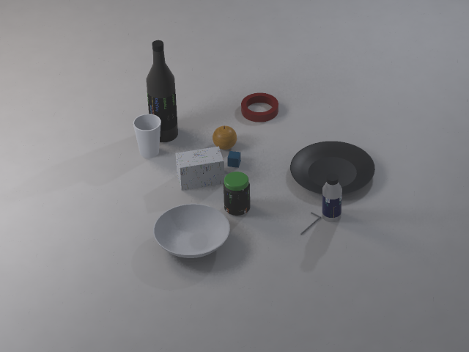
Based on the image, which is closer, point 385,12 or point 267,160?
point 267,160

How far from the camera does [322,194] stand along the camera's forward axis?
357.5cm

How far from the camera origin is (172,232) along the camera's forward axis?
3.582 meters

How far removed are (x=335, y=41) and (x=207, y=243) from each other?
94.9 cm

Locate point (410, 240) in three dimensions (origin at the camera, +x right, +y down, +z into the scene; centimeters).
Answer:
(44.1, 16.0, 355.2)

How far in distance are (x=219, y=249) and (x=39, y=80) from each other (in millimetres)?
901

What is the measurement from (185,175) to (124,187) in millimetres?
169

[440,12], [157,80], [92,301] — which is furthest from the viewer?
[440,12]

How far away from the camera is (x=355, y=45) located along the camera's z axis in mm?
4206

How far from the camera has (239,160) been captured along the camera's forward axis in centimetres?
379.2

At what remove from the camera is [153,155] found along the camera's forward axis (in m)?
3.822

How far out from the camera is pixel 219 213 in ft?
11.750

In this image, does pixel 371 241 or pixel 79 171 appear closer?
pixel 371 241

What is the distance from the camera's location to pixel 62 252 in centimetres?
354.9

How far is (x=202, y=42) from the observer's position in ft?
13.900

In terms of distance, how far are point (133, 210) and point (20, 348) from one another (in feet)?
1.754

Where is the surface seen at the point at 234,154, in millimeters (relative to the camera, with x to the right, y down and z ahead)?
(1, -58, 3781)
